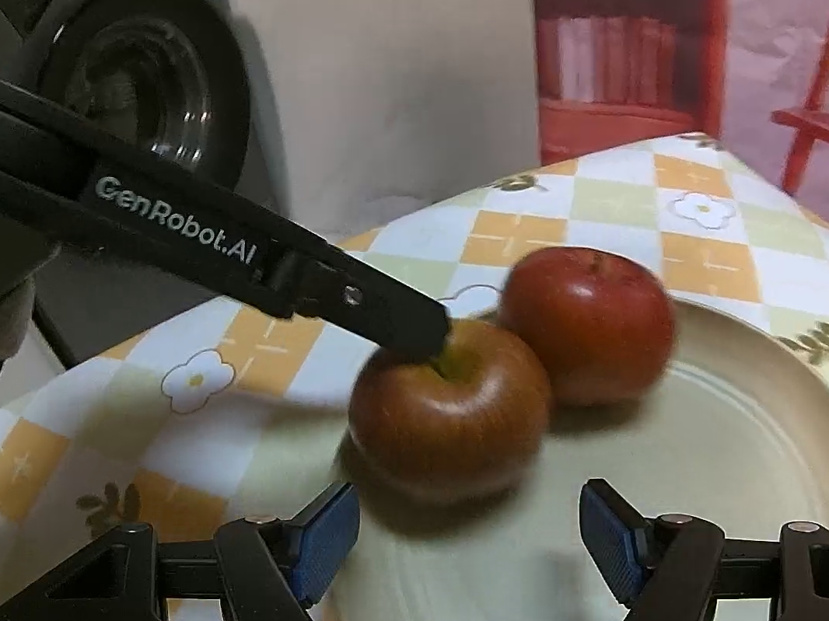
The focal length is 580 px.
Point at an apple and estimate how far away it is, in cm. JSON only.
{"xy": [593, 315], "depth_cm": 19.4}
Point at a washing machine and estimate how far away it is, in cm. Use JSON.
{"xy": [135, 45], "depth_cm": 76.5}
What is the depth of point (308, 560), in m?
0.101
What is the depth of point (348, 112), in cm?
104.0
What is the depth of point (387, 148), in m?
1.079
